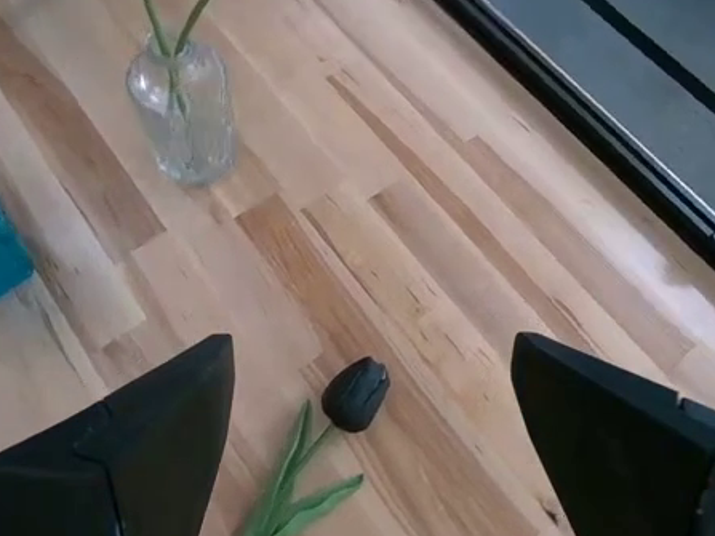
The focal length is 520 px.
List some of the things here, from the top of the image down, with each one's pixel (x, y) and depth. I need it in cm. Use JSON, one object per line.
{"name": "clear glass vase", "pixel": [183, 103], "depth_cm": 32.0}
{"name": "black tulip", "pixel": [355, 396], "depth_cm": 31.8}
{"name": "green flower stem", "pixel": [274, 517], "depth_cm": 31.1}

